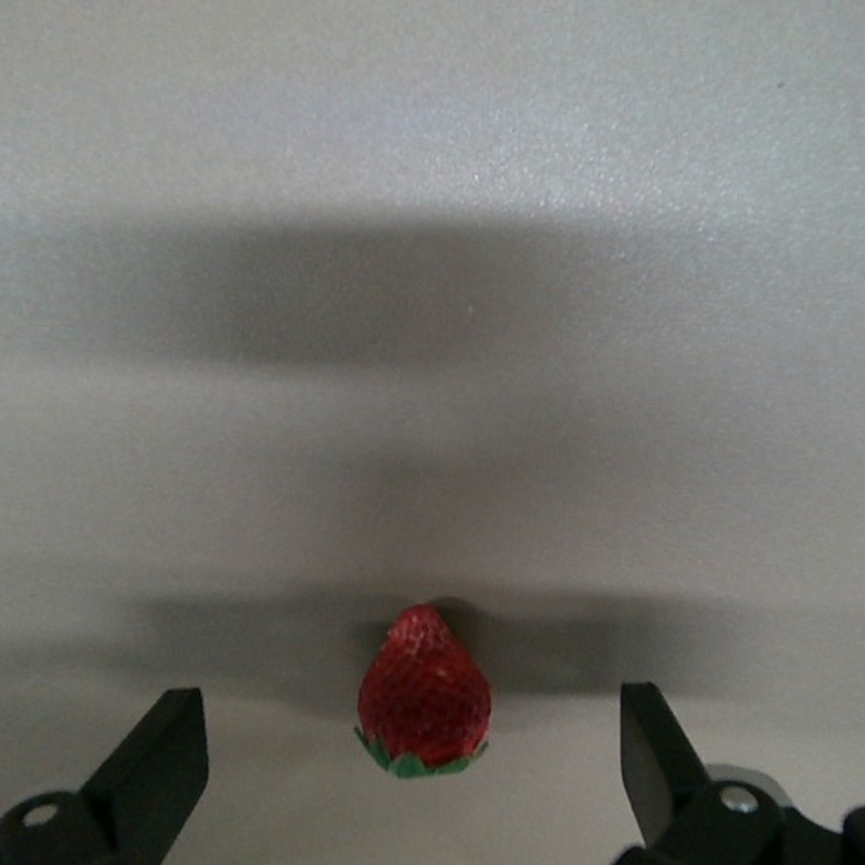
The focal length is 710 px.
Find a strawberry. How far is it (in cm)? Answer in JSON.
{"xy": [426, 707], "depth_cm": 15.7}
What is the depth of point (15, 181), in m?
0.15
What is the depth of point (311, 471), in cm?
16.8
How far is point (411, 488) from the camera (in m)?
0.17
